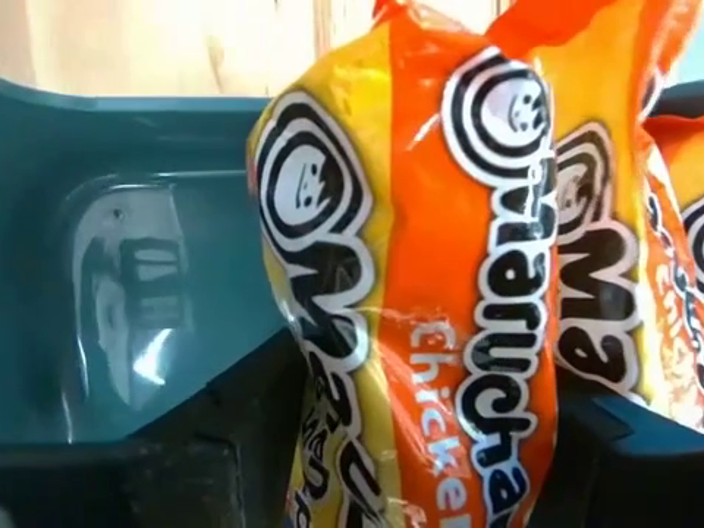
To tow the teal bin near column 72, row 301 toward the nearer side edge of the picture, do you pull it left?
Yes
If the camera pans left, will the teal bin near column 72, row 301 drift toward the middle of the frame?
Yes
